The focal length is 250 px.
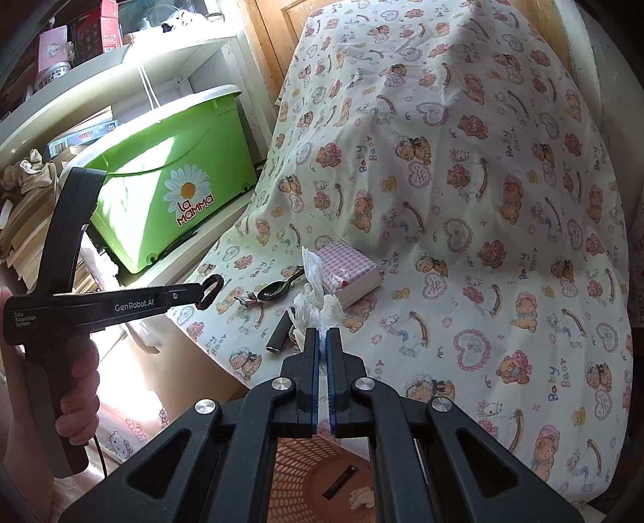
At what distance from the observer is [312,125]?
31.7 cm

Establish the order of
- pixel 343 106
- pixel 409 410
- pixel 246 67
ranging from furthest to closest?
pixel 246 67 → pixel 343 106 → pixel 409 410

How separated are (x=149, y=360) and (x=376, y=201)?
498 mm

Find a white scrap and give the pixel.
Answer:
(362,497)

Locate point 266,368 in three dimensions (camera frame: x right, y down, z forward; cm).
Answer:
(-5.0, 8.8, 20.9)

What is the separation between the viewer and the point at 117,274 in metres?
0.389

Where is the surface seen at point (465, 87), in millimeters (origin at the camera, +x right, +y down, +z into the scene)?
(154, -198, 176)

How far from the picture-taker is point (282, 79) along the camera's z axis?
55.5 centimetres

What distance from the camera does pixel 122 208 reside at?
0.334 metres

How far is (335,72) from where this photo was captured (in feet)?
0.933

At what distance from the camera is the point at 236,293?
0.308m

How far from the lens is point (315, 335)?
115 mm

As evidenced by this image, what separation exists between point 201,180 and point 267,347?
41.6 centimetres

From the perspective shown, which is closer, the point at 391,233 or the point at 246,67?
the point at 391,233

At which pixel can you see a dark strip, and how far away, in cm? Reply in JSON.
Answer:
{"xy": [340, 481], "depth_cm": 39.9}

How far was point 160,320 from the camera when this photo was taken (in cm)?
40.0

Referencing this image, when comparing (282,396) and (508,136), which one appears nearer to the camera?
(282,396)

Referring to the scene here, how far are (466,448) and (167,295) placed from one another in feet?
0.604

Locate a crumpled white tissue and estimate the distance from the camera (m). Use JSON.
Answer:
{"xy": [316, 298], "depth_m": 0.146}

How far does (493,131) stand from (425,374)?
0.777ft
